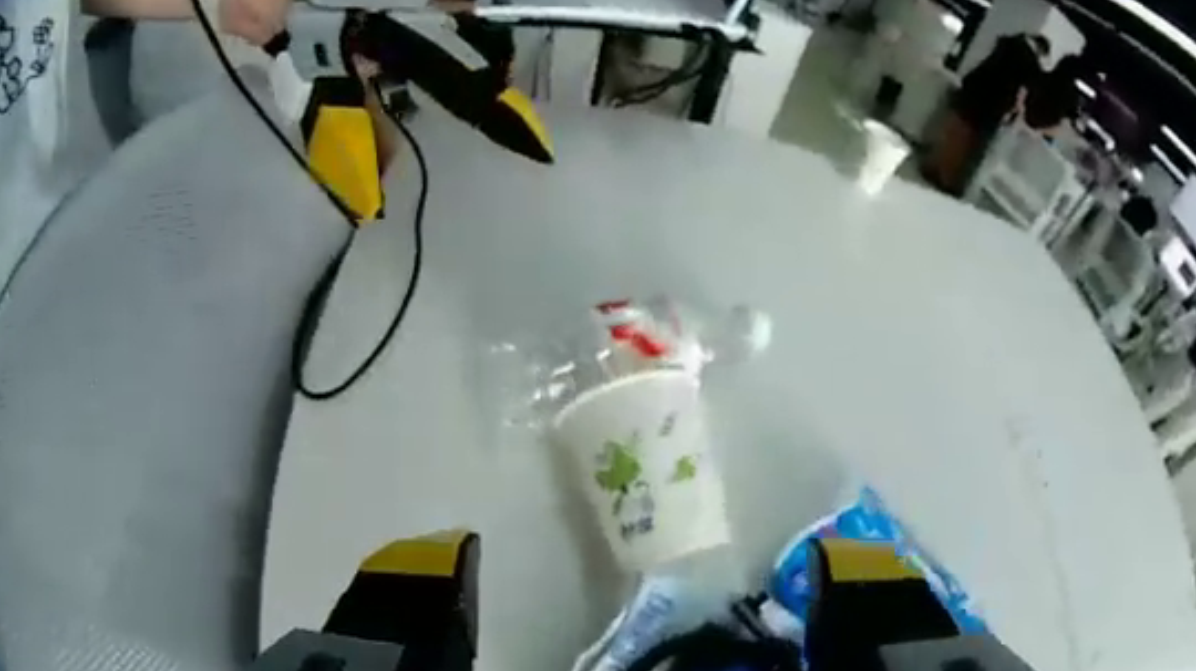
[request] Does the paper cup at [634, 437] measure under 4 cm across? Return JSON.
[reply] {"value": false}
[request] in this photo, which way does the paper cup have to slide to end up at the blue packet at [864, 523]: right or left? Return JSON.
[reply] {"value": "right"}
